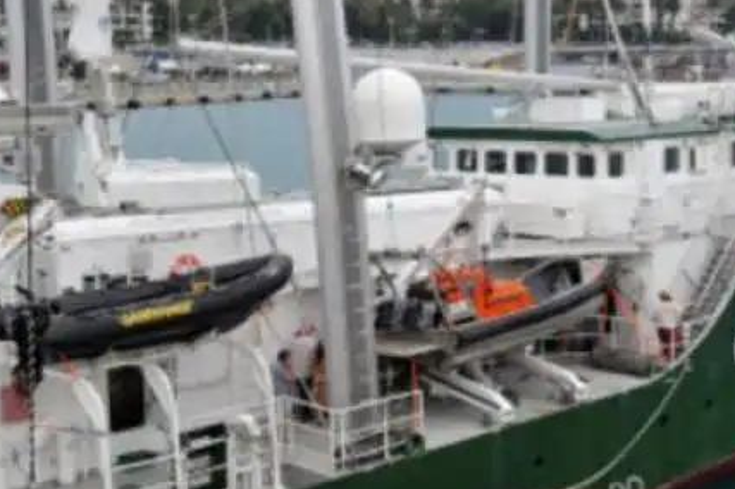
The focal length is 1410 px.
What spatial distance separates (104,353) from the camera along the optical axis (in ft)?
39.7

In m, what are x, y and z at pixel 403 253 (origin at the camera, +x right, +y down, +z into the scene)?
(0.41, 0.11, 15.86)

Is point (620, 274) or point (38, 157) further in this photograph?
point (620, 274)

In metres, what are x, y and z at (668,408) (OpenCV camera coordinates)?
(3.66, 2.00, 17.06)

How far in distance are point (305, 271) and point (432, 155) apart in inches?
322

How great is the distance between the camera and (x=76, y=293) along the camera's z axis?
12.4 metres

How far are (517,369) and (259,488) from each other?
206 inches

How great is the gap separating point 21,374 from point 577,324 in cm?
821

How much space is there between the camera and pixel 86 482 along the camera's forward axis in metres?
13.3

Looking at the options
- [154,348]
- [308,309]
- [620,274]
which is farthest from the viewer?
[620,274]

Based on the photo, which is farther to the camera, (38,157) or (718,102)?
(718,102)

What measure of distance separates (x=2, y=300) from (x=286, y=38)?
5979 centimetres

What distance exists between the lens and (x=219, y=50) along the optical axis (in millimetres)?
15287

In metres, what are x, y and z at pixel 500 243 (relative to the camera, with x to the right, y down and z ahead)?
(1.67, -0.01, 17.64)

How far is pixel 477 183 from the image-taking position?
17.7 metres

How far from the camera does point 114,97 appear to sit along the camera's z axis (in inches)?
625

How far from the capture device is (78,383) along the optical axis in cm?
1222

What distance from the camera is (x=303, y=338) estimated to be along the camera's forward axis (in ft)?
49.3

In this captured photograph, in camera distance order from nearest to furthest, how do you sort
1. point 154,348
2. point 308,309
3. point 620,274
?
point 154,348 < point 308,309 < point 620,274

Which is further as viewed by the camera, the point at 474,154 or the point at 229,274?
the point at 474,154

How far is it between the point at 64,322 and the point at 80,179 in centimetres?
324

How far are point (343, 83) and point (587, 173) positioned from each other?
6.63 m

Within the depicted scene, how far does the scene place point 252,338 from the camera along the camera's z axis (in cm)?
1460
